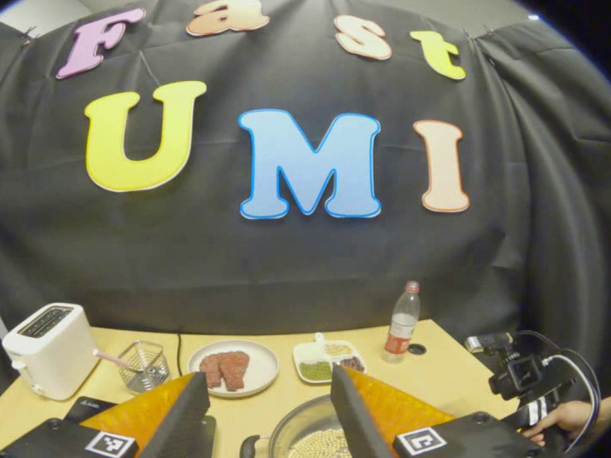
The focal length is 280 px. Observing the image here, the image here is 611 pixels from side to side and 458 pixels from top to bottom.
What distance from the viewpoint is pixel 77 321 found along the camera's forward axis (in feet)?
1.393

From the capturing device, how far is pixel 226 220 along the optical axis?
0.654 metres

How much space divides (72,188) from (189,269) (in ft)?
1.406

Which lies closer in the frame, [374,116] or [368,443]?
[368,443]

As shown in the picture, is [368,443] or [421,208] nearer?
[368,443]

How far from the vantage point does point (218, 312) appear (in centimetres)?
68.8

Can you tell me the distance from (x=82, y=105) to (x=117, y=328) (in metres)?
0.791

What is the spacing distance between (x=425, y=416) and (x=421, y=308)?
0.815m

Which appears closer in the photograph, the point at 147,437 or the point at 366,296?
the point at 147,437

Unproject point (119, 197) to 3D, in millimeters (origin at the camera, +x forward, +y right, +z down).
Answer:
(575, -469, -106)

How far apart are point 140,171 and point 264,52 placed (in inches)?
19.90

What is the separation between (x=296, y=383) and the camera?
0.512 metres

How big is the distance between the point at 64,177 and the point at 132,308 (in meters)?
0.482

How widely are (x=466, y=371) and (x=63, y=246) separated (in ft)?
3.840

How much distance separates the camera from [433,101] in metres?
0.706

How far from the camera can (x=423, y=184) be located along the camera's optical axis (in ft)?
2.401

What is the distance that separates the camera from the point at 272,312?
714mm

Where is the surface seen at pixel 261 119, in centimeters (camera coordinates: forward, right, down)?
(62.5, -9.9, -31.2)

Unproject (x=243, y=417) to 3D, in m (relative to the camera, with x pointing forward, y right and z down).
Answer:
(0.395, -0.104, 0.409)

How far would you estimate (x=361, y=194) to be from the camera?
0.710 m

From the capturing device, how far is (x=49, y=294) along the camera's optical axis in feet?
1.812
